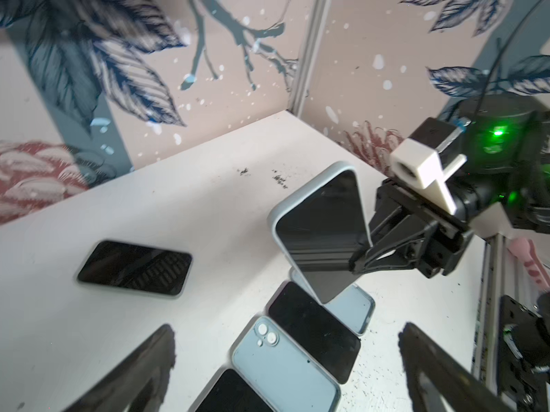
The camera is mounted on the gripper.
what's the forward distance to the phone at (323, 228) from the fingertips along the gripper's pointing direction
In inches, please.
3.5 inches.
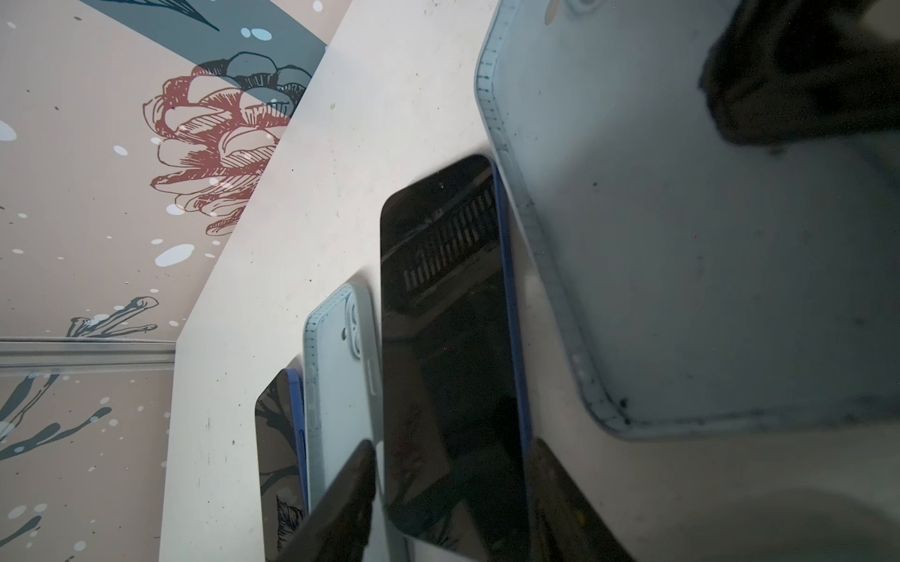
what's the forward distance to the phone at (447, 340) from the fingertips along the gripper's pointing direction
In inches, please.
2.0 inches.
